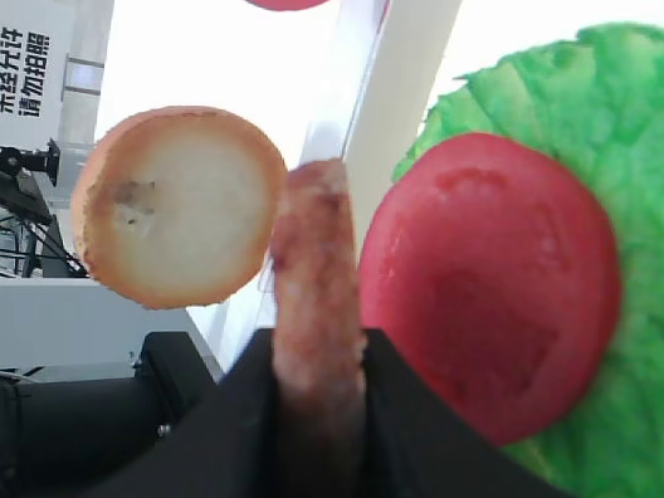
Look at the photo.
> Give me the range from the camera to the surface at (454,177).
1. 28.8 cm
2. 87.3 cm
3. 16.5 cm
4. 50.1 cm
3. 16.5 cm
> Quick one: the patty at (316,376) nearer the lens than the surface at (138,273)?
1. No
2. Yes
2. Yes
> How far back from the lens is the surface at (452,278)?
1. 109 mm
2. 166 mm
2. 166 mm
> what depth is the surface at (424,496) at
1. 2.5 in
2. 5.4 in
1. 2.5 in
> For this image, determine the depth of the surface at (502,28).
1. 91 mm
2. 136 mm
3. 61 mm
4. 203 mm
4. 203 mm
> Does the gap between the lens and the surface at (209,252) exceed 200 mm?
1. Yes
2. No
1. Yes
